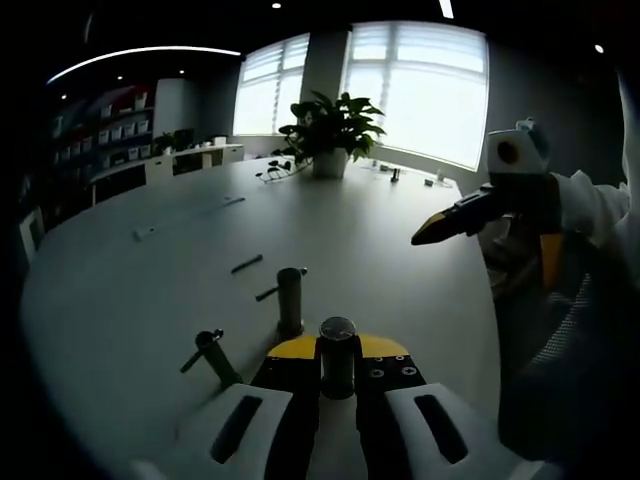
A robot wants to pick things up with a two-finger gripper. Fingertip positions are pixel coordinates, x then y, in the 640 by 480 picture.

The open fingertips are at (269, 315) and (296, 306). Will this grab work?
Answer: No

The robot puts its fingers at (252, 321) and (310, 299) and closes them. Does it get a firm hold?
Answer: Yes

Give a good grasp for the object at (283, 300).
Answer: [[233, 312], [323, 297]]

